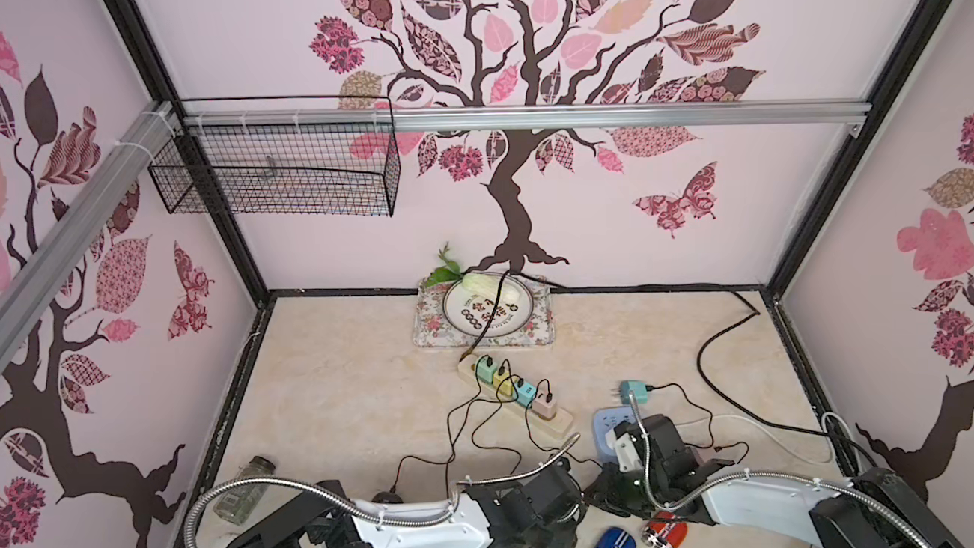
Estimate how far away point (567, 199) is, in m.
1.12
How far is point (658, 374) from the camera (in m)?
1.09
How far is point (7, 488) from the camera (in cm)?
62.5
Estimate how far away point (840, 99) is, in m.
0.95
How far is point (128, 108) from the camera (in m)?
0.86
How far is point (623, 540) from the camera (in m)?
0.85
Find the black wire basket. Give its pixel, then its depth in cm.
(272, 155), 95.5 cm
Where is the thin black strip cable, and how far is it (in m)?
(511, 274), 1.233 m
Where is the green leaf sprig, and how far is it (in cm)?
(450, 272), 120.6 cm
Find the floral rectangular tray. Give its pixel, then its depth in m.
(431, 327), 1.159 m
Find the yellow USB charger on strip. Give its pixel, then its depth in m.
(504, 388), 0.992 m
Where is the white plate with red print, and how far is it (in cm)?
(469, 311), 118.2 cm
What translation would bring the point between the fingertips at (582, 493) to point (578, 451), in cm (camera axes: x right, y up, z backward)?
0.4, 5.8, -7.0
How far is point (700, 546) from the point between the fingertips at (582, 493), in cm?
20.2
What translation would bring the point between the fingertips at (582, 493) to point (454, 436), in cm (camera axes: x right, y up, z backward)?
-22.2, 8.0, -8.7
